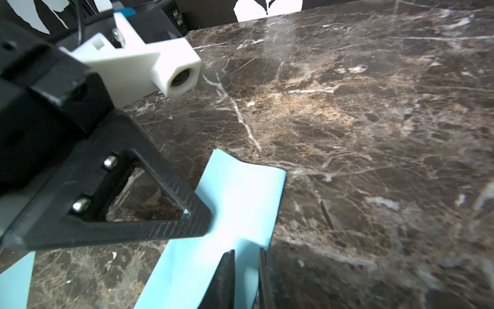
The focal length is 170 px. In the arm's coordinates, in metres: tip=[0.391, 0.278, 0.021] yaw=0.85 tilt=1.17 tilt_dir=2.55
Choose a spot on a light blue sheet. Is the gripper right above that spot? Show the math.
Light blue sheet: pixel (239, 189)
Spot straight below the gripper: (249, 260)
Offset right in the image ≈ -0.007 m
Offset up in the image ≈ 0.044 m
Image right, in the arm's axes = (cos(yaw), sin(yaw)) = (cos(0.85), sin(0.85)) = (0.660, 0.751)
Image up, in the arm's axes = (-sin(yaw), cos(yaw)) = (-0.751, 0.660)
Move = offset right × image right + offset up × image up = -0.007 × (0.660, 0.751) + 0.044 × (-0.751, 0.660) = (-0.038, 0.024) m
Goal = tip + move = (0.391, 0.278) + (-0.038, 0.024) = (0.353, 0.302) m
Length of the move = √((-0.038)² + 0.024²) = 0.045 m
Lined up (within 0.02 m)? 0.045 ≥ 0.02, so no
